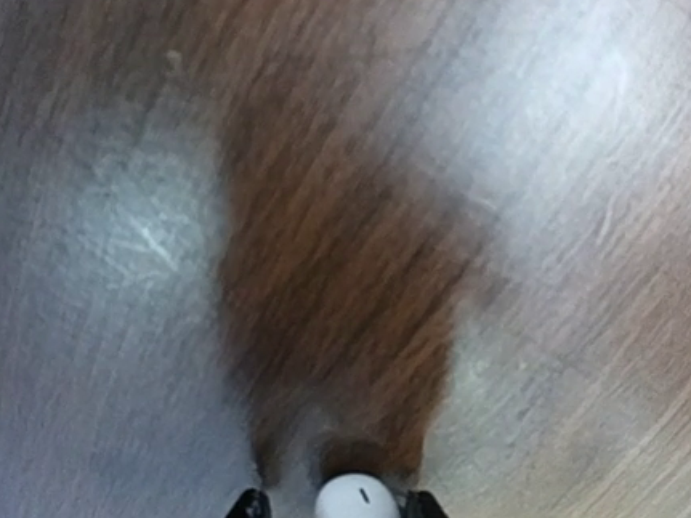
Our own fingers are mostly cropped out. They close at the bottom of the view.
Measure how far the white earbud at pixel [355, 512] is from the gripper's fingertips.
around 0.4 in
